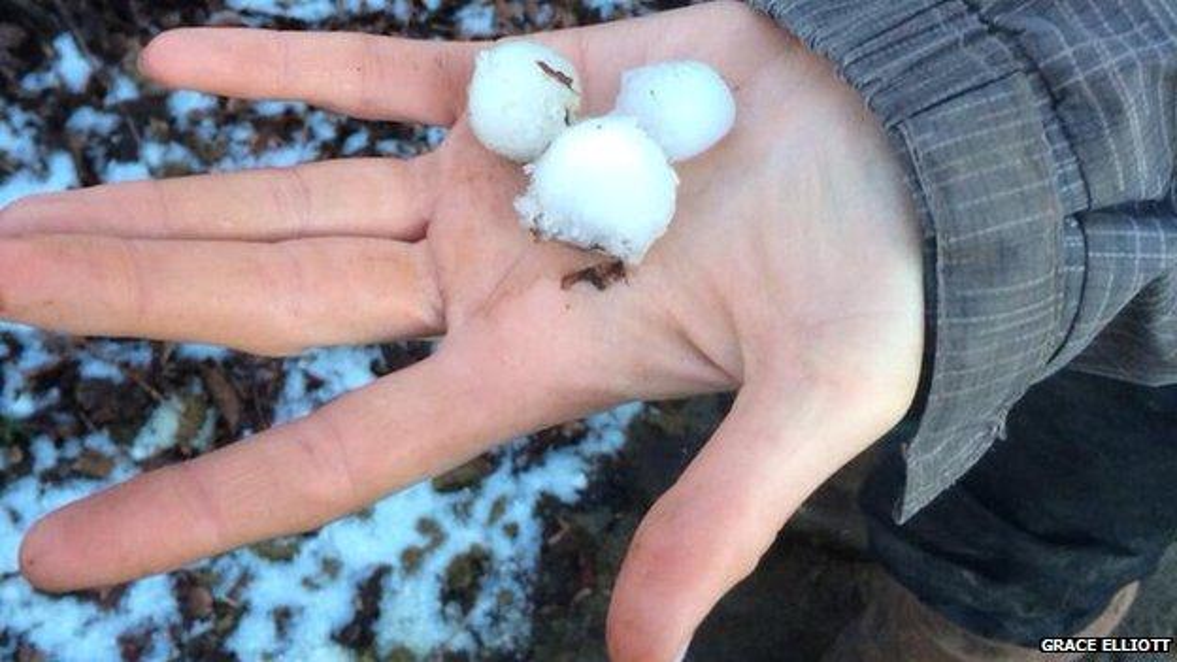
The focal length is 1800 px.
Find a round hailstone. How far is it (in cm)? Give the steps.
Pixel: (600, 189)
Endpoints: (515, 200), (678, 183)
Span in the image = sqrt((678 - 515)^2 + (200 - 183)^2) = 164 px
Real span: about 3.2 cm
Distance from the camera = focal length * real span / span in the image = 1800 * 3.2 / 164 = 35.1 cm
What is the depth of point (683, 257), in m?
0.355
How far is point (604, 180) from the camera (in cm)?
35.4
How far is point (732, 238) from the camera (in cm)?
35.1
